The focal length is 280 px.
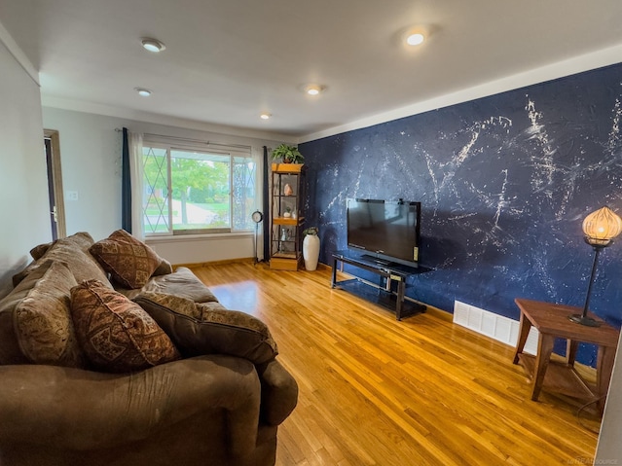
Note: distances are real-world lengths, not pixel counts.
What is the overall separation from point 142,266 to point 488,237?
3138mm

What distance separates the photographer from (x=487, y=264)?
8.81 feet

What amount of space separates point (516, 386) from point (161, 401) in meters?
2.25

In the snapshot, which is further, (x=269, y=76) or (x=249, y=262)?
(x=249, y=262)

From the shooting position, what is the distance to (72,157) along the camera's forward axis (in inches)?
146

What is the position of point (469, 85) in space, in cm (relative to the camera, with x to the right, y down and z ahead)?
(149, -138, 266)

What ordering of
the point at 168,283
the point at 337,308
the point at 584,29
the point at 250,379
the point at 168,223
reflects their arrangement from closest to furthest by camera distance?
the point at 250,379 → the point at 584,29 → the point at 168,283 → the point at 337,308 → the point at 168,223

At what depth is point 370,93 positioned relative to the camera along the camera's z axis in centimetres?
295

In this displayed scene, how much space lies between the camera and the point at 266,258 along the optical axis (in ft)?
17.8

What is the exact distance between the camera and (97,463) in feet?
2.97

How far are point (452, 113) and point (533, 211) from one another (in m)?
1.26

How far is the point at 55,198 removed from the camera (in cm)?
365

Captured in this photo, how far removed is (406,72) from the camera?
7.90ft

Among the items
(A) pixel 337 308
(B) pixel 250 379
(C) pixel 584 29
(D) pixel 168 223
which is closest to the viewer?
(B) pixel 250 379

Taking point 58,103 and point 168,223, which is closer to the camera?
point 58,103

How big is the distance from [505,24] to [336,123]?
2.70 m

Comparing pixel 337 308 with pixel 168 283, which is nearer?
pixel 168 283

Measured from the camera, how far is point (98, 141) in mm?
3846

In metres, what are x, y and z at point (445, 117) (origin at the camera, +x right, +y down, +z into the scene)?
(1.41, -1.21, 2.98)

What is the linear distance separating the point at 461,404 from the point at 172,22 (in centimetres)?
301

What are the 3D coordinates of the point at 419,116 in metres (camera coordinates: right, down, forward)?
(1.23, -1.33, 3.24)

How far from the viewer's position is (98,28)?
1.86 metres

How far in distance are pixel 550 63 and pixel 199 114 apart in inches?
152
